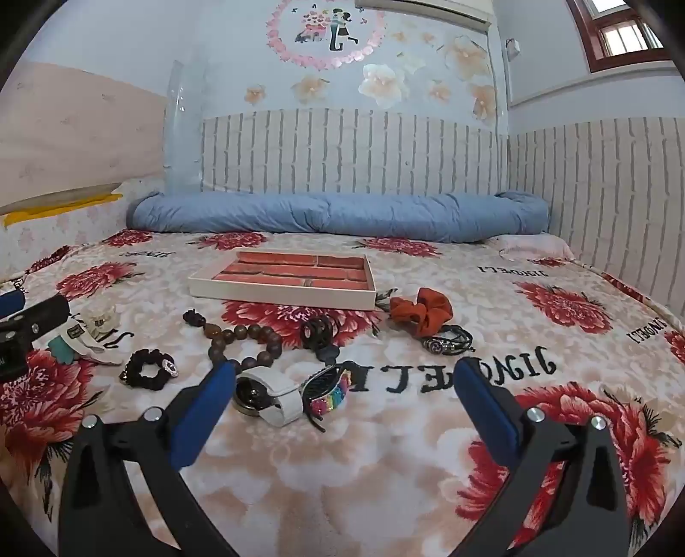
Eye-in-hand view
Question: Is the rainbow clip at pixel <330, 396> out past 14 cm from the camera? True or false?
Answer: true

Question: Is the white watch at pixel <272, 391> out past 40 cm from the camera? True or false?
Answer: false

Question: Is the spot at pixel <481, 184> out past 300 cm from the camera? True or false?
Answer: false

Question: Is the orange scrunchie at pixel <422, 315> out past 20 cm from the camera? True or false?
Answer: true

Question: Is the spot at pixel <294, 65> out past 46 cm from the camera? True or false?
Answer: true

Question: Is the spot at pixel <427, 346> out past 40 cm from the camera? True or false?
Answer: false

